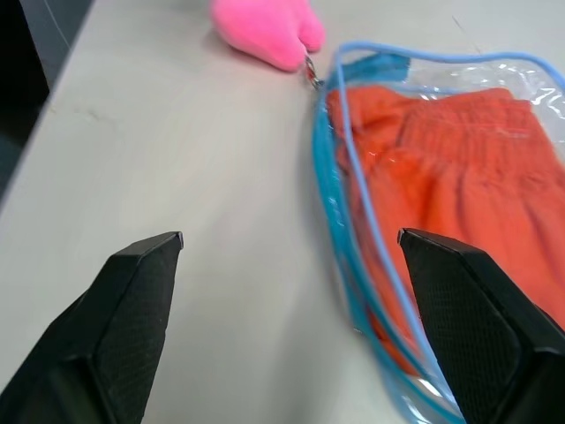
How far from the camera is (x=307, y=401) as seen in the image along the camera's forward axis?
0.155 metres

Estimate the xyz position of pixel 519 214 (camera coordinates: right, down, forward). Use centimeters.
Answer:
(14.8, 0.1, 21.0)

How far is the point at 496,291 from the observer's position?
65mm

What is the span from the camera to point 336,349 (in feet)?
0.558

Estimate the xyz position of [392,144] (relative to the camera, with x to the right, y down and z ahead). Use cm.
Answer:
(7.8, -4.5, 23.4)

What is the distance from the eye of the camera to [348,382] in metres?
0.162

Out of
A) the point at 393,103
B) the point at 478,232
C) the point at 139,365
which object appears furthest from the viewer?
the point at 393,103

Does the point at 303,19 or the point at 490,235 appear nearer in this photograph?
the point at 490,235

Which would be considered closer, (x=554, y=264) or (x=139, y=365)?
(x=139, y=365)

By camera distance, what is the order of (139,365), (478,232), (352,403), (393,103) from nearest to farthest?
(139,365) < (352,403) < (478,232) < (393,103)

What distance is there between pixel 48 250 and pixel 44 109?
0.399ft

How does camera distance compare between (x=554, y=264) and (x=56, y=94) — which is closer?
(x=554, y=264)

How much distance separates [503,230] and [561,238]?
0.036m

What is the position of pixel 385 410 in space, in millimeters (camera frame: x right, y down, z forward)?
(49, 89, 156)

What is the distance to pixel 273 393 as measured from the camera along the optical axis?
156mm

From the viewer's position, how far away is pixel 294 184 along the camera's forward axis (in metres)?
0.227

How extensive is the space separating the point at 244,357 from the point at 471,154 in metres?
0.196

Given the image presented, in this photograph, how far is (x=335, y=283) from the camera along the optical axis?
0.621 ft

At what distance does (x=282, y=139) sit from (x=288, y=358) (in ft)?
0.489

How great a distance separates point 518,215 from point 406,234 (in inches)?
6.00

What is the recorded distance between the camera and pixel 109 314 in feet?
0.197

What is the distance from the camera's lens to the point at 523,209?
21.2 centimetres

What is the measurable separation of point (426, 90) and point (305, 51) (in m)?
0.106
